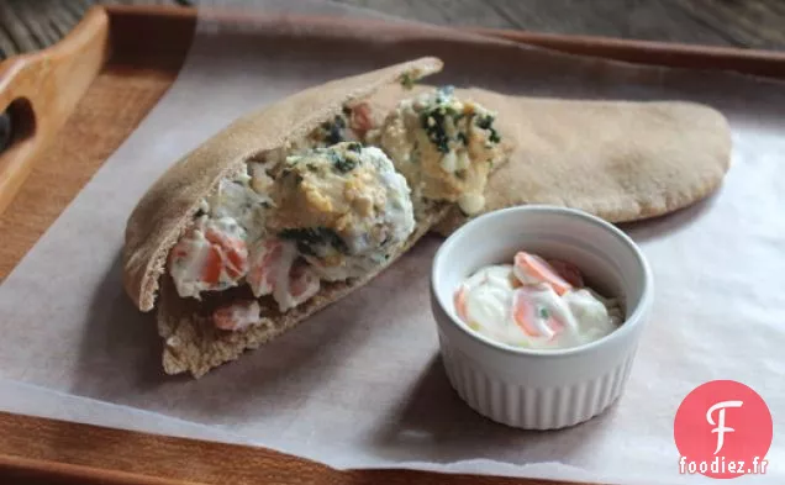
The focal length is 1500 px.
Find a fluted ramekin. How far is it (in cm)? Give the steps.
Position in the image: (539, 370)
Opposite edges: (527, 427), (554, 207)
Size in the image = √((554 - 527)² + (427 - 207)²) = 222 px
True size ≈ 7.2 cm
Depth = focal length × true size / size in the image = 1500 × 7.2 / 222 = 48.6 cm
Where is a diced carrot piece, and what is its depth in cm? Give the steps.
Position in the image: (541, 272)
Opposite edges: (516, 254), (569, 289)
Size in the image = √((569 - 516)² + (289 - 254)²) = 64 px
True size ≈ 2.1 cm
Depth = focal length × true size / size in the image = 1500 × 2.1 / 64 = 49.2 cm
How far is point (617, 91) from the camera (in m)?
0.654
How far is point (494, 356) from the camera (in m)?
0.474
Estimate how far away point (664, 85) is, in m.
0.653
